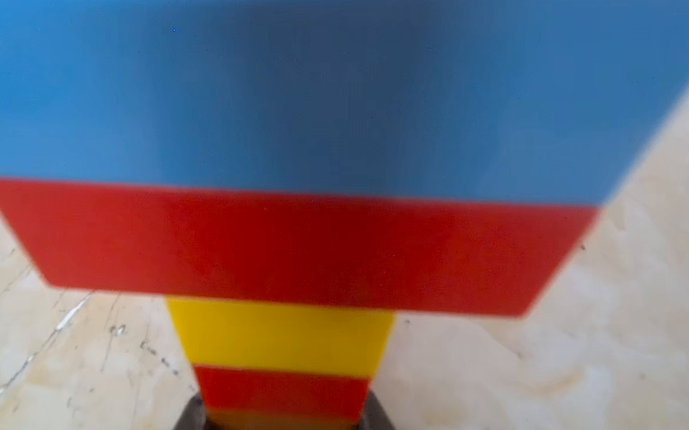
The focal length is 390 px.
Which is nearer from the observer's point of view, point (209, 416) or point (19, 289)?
point (209, 416)

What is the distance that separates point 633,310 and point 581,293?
0.044 feet

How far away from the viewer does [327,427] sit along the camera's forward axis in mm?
90

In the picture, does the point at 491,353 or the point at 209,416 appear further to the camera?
the point at 491,353

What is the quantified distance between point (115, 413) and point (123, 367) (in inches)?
0.44

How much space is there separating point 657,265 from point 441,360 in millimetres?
76

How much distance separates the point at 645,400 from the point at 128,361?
13.7 centimetres

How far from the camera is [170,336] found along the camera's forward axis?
4.30 inches

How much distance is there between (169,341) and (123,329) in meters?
0.015

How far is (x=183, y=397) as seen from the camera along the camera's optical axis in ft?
0.332

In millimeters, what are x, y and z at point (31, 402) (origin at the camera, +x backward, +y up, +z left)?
(-95, -48, 85)

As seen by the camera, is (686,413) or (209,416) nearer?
(209,416)

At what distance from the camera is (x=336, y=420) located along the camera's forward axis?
88 millimetres

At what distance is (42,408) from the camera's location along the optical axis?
0.095 m

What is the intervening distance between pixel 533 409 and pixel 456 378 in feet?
0.062

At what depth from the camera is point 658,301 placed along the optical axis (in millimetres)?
133

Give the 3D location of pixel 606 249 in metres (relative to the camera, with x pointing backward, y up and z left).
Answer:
(-0.142, -0.010, -0.081)

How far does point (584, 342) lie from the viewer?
4.87 inches

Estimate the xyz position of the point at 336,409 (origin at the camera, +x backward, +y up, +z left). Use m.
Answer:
(-0.084, -0.038, 0.002)

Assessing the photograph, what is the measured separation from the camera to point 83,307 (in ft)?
0.361

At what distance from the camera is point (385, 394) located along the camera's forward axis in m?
0.109
